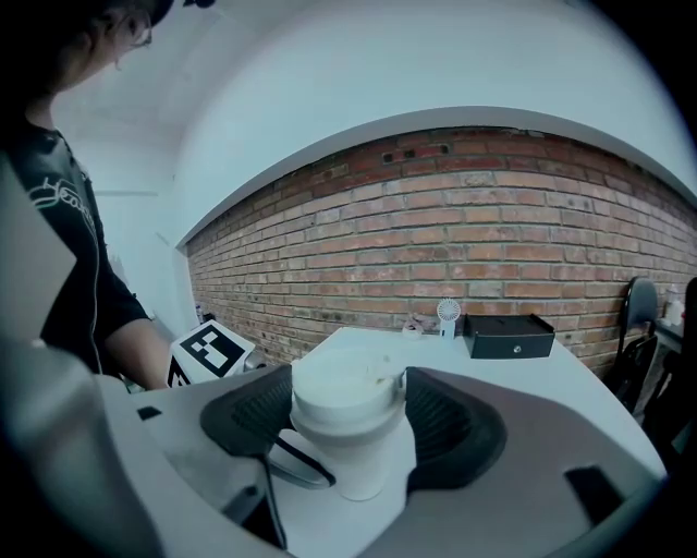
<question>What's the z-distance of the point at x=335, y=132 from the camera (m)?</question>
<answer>0.398 meters</answer>
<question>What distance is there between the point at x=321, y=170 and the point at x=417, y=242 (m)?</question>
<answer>0.478 meters</answer>
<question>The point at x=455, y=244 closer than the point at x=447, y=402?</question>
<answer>no</answer>
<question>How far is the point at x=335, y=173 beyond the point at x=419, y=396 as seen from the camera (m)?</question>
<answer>0.496 meters</answer>
